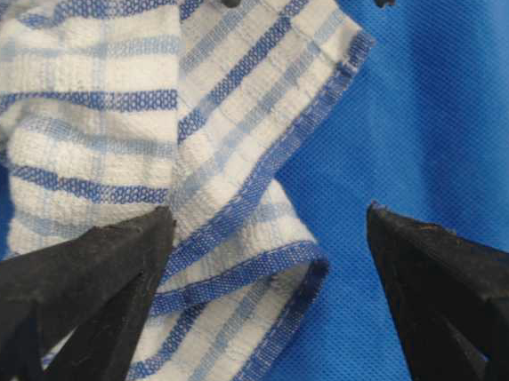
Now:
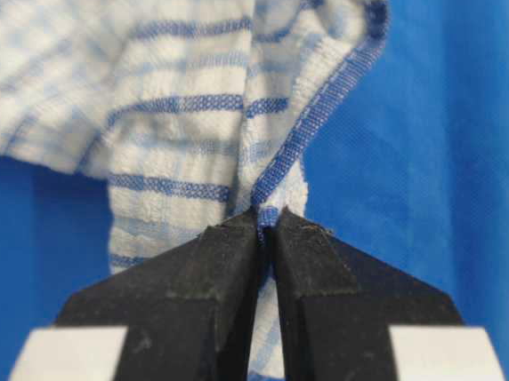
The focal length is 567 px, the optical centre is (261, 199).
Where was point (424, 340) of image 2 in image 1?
moved
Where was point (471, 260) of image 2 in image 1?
hidden
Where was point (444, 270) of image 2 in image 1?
hidden
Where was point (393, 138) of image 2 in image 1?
[362, 160]
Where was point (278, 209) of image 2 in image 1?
moved
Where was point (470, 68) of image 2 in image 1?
[458, 65]
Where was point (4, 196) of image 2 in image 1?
out of view
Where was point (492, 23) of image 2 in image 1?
[483, 6]
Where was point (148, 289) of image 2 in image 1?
on the gripper
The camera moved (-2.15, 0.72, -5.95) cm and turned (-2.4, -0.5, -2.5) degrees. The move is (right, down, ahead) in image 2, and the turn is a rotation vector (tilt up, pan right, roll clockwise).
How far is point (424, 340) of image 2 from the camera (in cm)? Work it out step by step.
In image 1: it moved, so can't triangulate
Depth by eye ≈ 7.6 cm
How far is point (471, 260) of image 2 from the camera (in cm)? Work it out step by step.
In image 1: hidden, so can't triangulate
Depth by eye ≈ 23.5 cm
